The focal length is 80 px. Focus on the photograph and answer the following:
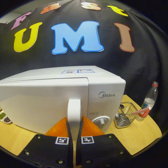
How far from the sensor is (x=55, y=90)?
4.95 inches

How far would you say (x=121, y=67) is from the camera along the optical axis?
47.2 centimetres

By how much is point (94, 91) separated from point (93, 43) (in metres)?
0.434

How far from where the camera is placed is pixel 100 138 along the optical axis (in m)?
0.066

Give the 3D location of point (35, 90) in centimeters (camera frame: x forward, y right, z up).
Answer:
(12.3, -9.0, -1.3)

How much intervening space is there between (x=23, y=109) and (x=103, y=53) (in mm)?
513

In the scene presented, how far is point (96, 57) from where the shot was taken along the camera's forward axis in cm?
46.0

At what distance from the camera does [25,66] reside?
45.7 cm

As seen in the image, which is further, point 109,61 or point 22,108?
point 109,61

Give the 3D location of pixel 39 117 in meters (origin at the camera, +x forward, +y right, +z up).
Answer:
(0.147, -0.106, -0.094)

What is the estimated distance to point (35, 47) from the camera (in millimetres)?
418

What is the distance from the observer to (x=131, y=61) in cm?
44.7

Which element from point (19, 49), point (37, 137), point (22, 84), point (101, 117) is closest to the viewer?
point (37, 137)

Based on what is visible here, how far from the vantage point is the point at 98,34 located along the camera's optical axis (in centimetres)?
40.0

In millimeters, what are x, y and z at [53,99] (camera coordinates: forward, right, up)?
(131, -57, -32)

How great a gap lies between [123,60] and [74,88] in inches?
18.96

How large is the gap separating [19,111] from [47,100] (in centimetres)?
12.3

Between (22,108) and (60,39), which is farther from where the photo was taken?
(60,39)

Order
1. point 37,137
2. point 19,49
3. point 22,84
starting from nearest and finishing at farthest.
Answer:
1. point 37,137
2. point 22,84
3. point 19,49

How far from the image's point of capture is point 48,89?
12.4cm

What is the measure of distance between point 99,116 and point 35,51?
59.3 centimetres

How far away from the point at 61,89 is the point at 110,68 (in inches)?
17.22

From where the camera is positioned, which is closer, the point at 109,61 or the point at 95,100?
the point at 95,100
